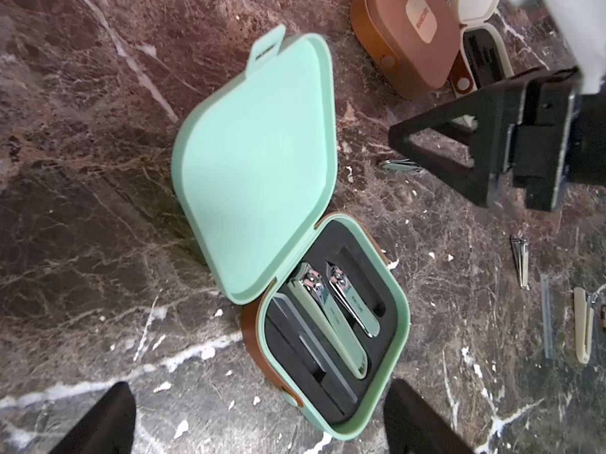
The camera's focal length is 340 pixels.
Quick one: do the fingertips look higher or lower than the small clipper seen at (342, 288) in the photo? Lower.
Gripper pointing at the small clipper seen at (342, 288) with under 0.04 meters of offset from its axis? No.
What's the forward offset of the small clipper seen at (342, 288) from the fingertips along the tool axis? 11.6 centimeters.
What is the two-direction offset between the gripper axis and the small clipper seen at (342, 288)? 5.6 centimeters right; 6.1 centimeters down.
